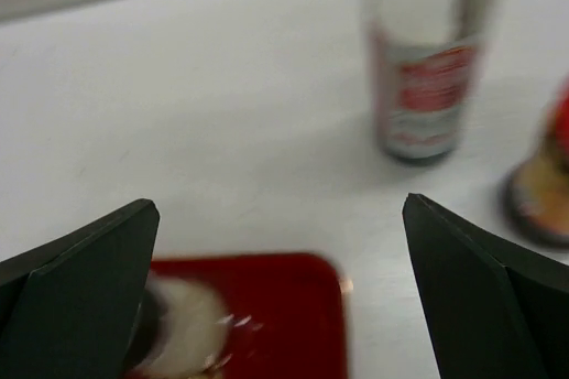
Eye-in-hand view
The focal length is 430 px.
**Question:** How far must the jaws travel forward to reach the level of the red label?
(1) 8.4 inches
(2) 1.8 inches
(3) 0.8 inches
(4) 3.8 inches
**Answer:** (4) 3.8 inches

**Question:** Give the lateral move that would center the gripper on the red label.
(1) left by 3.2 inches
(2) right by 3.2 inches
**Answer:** (2) right by 3.2 inches

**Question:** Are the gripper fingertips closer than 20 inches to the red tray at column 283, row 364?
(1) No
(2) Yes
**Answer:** (2) Yes

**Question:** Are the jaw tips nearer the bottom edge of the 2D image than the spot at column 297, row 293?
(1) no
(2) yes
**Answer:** (1) no

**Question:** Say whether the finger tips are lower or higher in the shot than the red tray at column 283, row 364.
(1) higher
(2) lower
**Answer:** (1) higher

